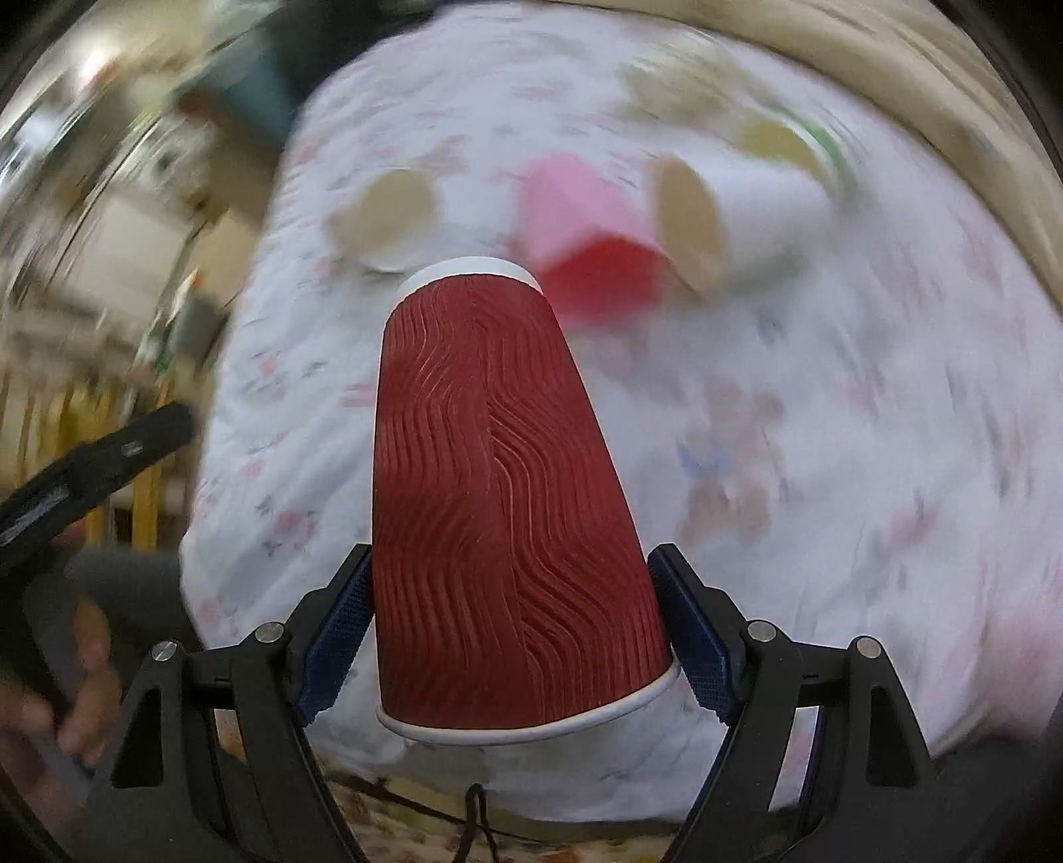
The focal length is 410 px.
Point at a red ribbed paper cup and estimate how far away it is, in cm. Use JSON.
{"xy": [499, 492], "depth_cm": 8.2}
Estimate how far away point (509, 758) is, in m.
0.15
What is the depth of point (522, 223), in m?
0.19
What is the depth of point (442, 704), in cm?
6.6
